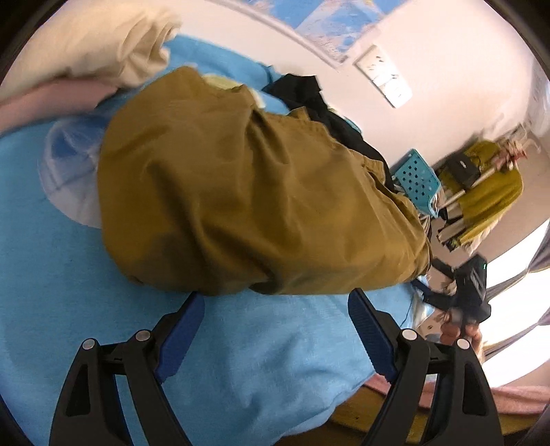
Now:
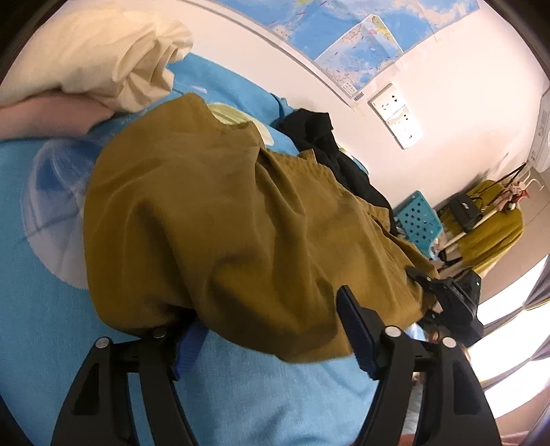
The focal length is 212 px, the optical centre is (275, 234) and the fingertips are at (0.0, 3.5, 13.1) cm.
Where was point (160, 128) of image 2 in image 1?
[161, 97]
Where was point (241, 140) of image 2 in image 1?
[235, 102]
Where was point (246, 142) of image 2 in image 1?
[240, 104]
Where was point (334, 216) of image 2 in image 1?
[327, 165]
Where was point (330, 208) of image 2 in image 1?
[322, 158]
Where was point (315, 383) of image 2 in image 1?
[324, 312]
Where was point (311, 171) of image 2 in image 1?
[302, 127]
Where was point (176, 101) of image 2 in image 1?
[172, 74]
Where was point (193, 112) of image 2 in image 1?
[189, 82]
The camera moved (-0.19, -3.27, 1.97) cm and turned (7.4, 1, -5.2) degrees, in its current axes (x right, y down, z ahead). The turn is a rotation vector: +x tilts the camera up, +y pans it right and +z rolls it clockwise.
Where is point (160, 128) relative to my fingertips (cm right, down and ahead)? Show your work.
Same point in image 1: (161, 97)
Lens distortion: too large to triangulate
Depth by eye ≈ 14.4 cm
Right of the camera ≈ -9.8 cm
Down from the camera ≈ -9.0 cm
From the fingertips = (right, down, depth) − fingertips = (-9.8, -9.0, 14.4) − (0.0, 3.5, 13.1) = (-9.8, -12.5, 1.3) cm
If I closed now, would that point be between the fingertips? no
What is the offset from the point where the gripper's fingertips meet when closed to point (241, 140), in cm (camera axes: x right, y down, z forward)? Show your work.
Same point in image 1: (235, 102)
Lens distortion: too large to triangulate
Depth by eye ≈ 17.8 cm
Right of the camera ≈ -3.1 cm
Down from the camera ≈ -8.6 cm
From the fingertips = (right, down, depth) − fingertips = (-3.1, -8.6, 17.8) − (0.0, 3.5, 13.1) = (-3.1, -12.1, 4.7) cm
If I closed now, would that point be between the fingertips? no
